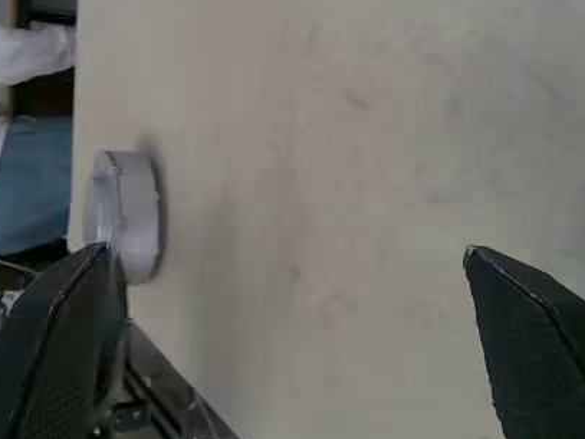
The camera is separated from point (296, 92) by 23.8 centimeters.
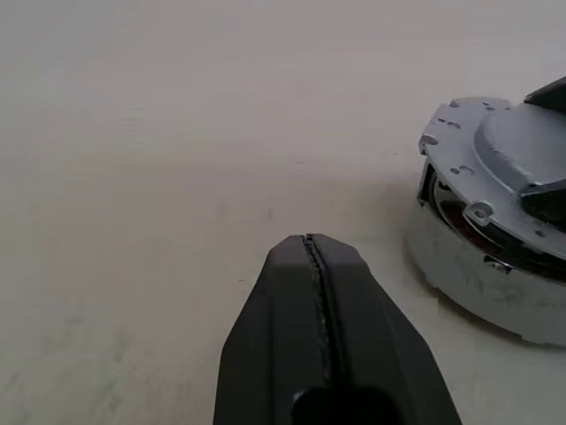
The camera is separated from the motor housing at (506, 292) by 14.9 centimeters.
